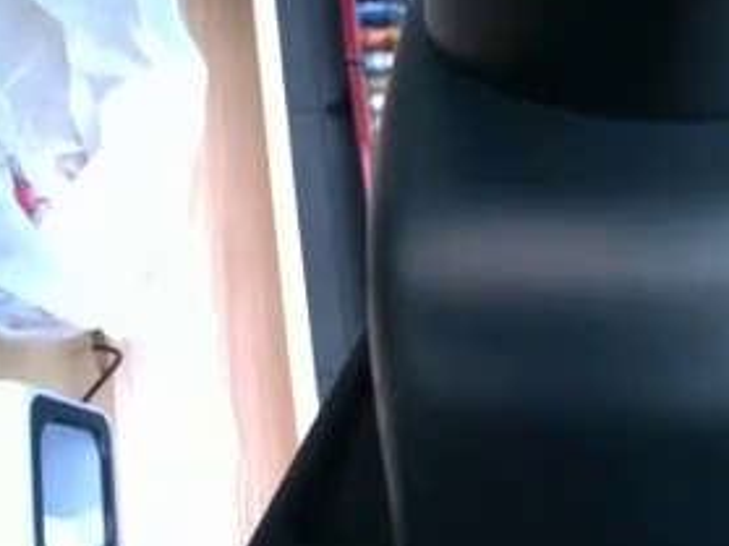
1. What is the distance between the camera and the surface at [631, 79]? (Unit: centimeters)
Maybe 5.1 cm.
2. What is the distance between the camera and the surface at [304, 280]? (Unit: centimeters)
Maybe 74.3 cm.
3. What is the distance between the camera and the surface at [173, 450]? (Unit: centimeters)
Maybe 79.7 cm.
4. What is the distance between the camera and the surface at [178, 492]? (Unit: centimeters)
Maybe 78.6 cm.
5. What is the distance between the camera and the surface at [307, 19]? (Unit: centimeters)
Maybe 84.5 cm.
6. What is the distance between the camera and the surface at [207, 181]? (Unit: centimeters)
Maybe 87.1 cm.
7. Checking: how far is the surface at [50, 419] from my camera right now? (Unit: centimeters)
Roughly 41.5 cm from the viewpoint.
